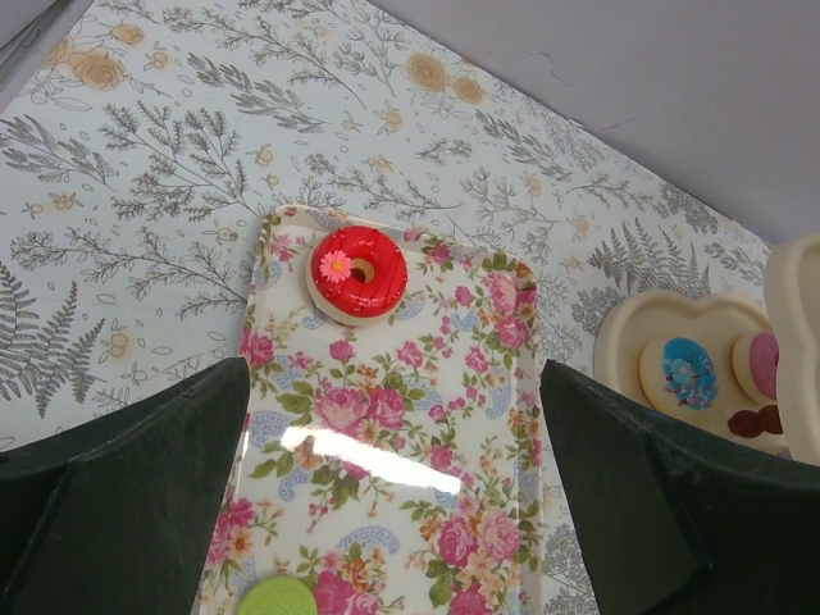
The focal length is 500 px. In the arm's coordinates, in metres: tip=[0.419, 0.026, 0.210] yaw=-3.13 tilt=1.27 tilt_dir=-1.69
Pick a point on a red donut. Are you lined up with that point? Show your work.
Red donut: at (356, 272)
Spot straight below the gripper: (284, 439)
Error right in the image ≈ 0.034 m
Error up in the image ≈ 0.108 m
Image right, in the arm's axes = (cos(yaw), sin(yaw)) = (cos(-3.13), sin(-3.13)) = (-1.000, -0.012)
Image up, in the arm's axes = (-sin(yaw), cos(yaw)) = (0.012, -1.000)
Move = error right × image right + error up × image up = 0.034 × (-1.000, -0.012) + 0.108 × (0.012, -1.000) = (-0.033, -0.108) m
New position = tip + move = (0.419, 0.026) + (-0.033, -0.108) = (0.386, -0.082) m
Length of the move = √((-0.033)² + (-0.108)²) = 0.113 m
Lined up (within 0.02 m)? 0.113 ≥ 0.02, so no
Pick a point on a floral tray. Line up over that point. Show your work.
Floral tray: at (386, 486)
Spot straight below the gripper: (284, 439)
Error right in the image ≈ 0.067 m
Error up in the image ≈ -0.027 m
Image right, in the arm's axes = (cos(yaw), sin(yaw)) = (cos(-3.13), sin(-3.13)) = (-1.000, -0.012)
Image up, in the arm's axes = (-sin(yaw), cos(yaw)) = (0.012, -1.000)
Move = error right × image right + error up × image up = 0.067 × (-1.000, -0.012) + (-0.027) × (0.012, -1.000) = (-0.067, 0.026) m
New position = tip + move = (0.419, 0.026) + (-0.067, 0.026) = (0.352, 0.052) m
Length of the move = √((-0.067)² + 0.026²) = 0.072 m
Already lined up (within 0.02 m)? 0.072 ≥ 0.02, so no
